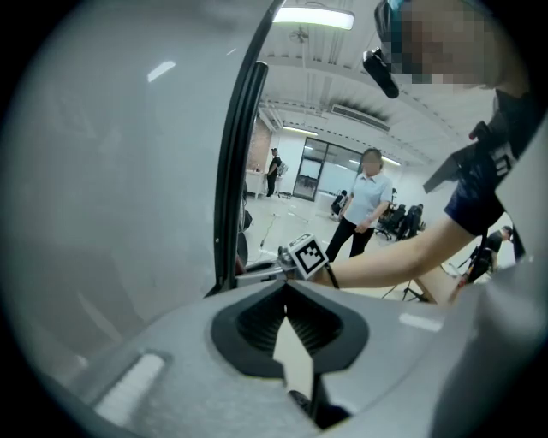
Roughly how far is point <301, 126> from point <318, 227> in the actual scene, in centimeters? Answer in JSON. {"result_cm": 361}
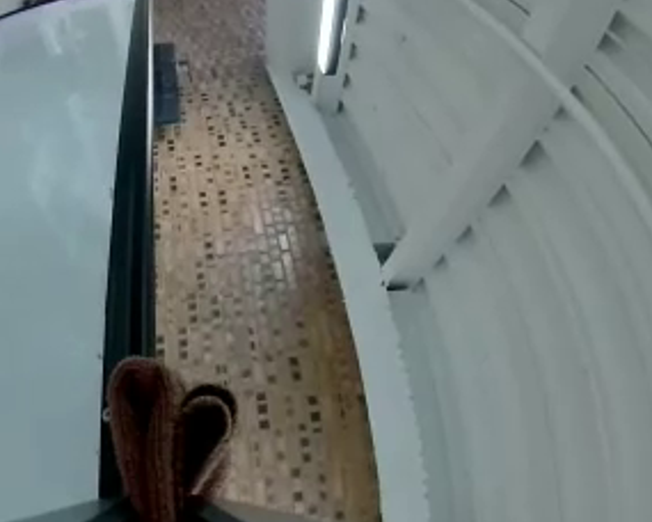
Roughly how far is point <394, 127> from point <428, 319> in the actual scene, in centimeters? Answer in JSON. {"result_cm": 102}
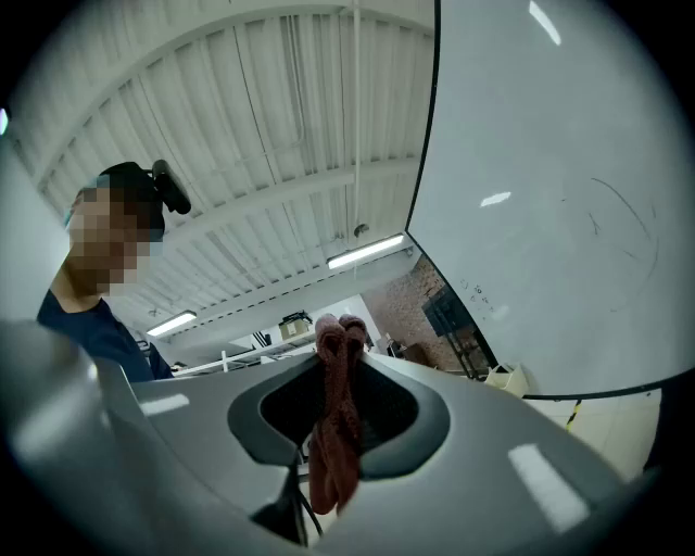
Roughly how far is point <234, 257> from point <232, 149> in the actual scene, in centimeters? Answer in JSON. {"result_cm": 134}
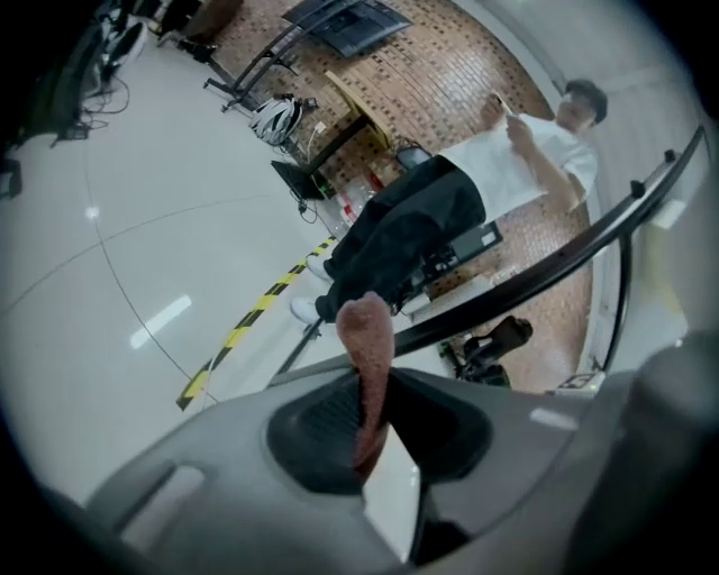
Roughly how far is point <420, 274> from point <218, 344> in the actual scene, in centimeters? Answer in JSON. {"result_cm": 125}
